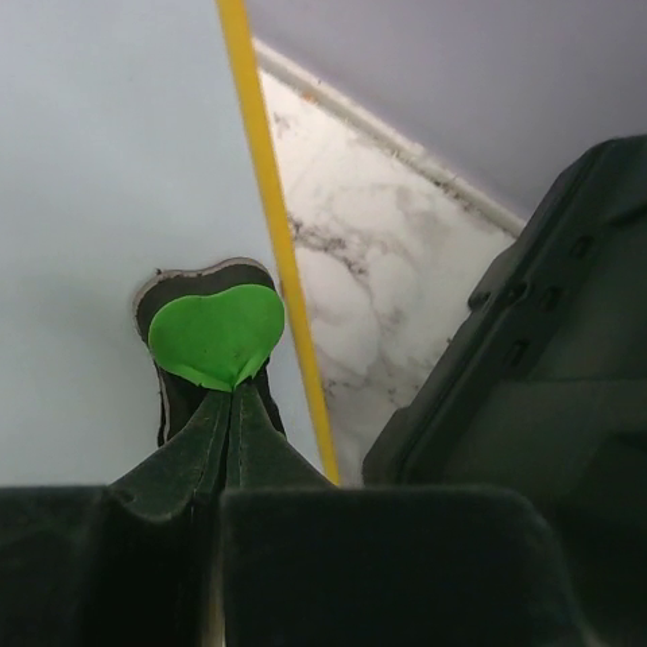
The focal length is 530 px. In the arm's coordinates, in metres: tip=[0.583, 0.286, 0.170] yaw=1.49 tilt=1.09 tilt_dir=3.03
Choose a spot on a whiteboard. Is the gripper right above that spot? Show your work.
Whiteboard: pixel (26, 155)
Spot straight below the gripper: (234, 396)
Gap right in the picture ≈ -0.048 m
Gap up in the picture ≈ 0.051 m
Picture right, in the arm's axes = (cos(yaw), sin(yaw)) = (cos(1.49), sin(1.49)) = (0.081, 0.997)
Picture up, in the arm's axes = (-sin(yaw), cos(yaw)) = (-0.997, 0.081)
Move = gap right * picture right + gap up * picture up = -0.048 * (0.081, 0.997) + 0.051 * (-0.997, 0.081) = (-0.055, -0.044) m
Target = tip + move = (0.583, 0.286) + (-0.055, -0.044) = (0.528, 0.242) m
Distance to move = sqrt((-0.055)^2 + (-0.044)^2) = 0.070 m
Lined up (within 0.02 m)? 0.070 >= 0.02, so no
